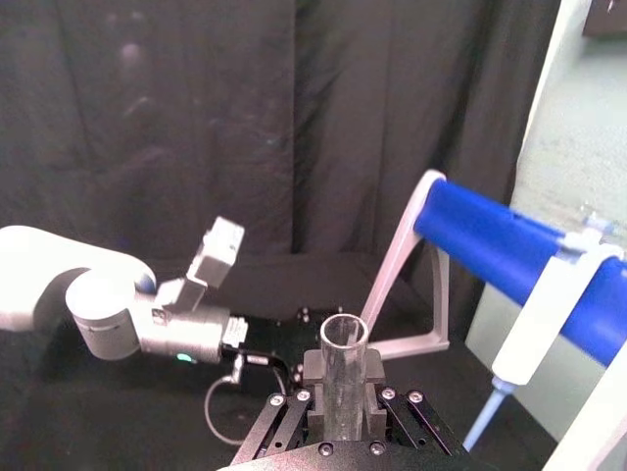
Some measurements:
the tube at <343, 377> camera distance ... 13.4 cm
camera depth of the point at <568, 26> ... 72.3 cm
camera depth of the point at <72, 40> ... 62.0 cm
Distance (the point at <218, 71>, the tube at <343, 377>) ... 66.4 cm
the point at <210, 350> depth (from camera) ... 38.0 cm
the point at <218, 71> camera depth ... 67.6 cm
